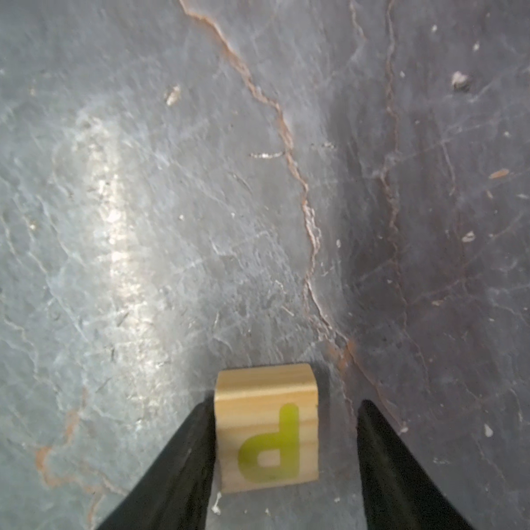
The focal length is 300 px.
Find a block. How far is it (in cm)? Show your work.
Position in the image: (265, 400)
Edge pixels: (216, 432), (318, 423)
Apparent size = √((318 − 216)² + (432 − 423)²) = 102 px
True size ≈ 3.1 cm
Distance from the camera = focal length × true size / apparent size = 300 × 3.1 / 102 = 9.1 cm
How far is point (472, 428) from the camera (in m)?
0.113
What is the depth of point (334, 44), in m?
0.087
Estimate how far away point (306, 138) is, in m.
0.090
